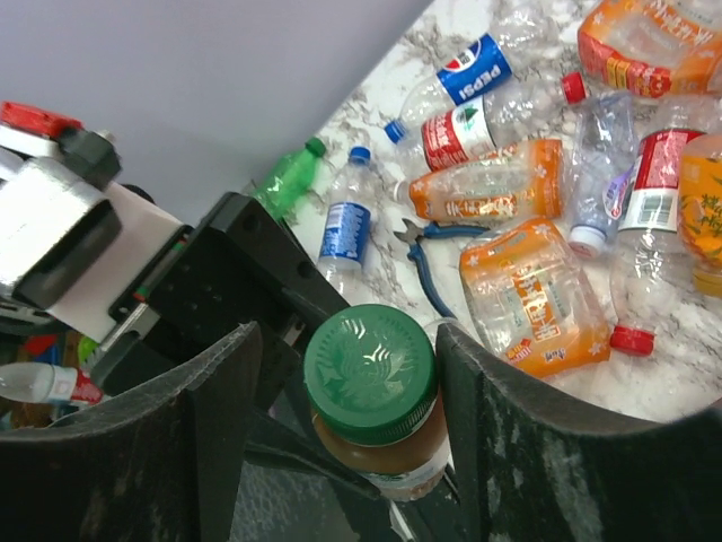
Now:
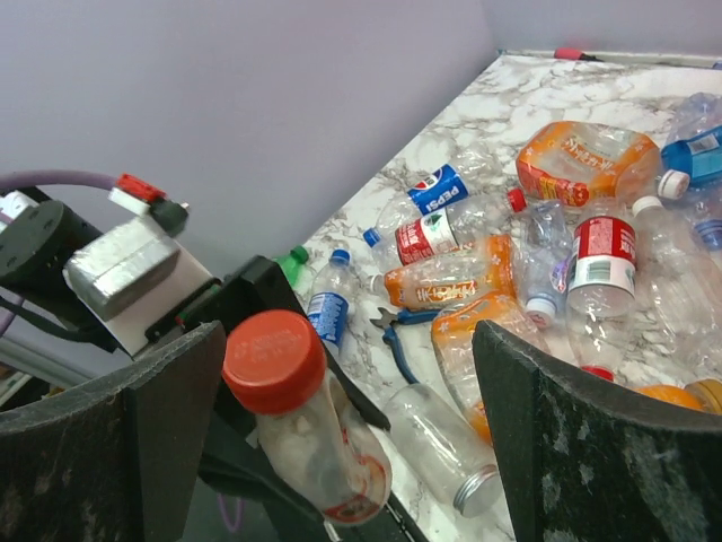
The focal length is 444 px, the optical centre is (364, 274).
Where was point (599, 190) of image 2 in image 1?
[686, 80]
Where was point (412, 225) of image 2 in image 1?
[442, 120]
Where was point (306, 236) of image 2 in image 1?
[321, 122]
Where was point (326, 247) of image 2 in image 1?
[345, 138]
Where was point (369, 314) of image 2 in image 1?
[393, 224]
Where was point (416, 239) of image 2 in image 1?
[446, 141]
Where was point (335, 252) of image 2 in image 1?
[354, 149]
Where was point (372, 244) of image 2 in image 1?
[396, 140]
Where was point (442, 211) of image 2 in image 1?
[479, 103]
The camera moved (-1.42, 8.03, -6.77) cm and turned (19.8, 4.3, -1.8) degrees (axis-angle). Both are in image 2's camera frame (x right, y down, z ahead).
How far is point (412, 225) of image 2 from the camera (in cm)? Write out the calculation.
In image 1: (442, 120)
Lens distortion: small
With the camera's turn undone = (442, 120) rotated by (-19.8, -4.3, 1.8) degrees = (407, 282)
Parallax in y = 282 - 225 = 57 px
Pixels from centre = 282 - 274 = 8 px
Depth = (focal length · move down - pixels from centre · move ahead) / parallax = (444 · 8.03 - 8 · (-6.77)) / 57 = (3565.32 - (-54.16)) / 57 = 3619.48 / 57 = 63.5 cm
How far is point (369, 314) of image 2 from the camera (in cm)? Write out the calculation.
In image 1: (393, 224)
Lens distortion: small
With the camera's turn undone = (393, 224) rotated by (-19.8, -4.3, 1.8) degrees = (359, 380)
Parallax in y = 380 - 314 = 66 px
Pixels from centre = 380 - 274 = 106 px
Depth = (focal length · move down - pixels from centre · move ahead) / parallax = (444 · 8.03 - 106 · (-6.77)) / 66 = (3565.32 - (-717.62)) / 66 = 4282.94 / 66 = 64.9 cm
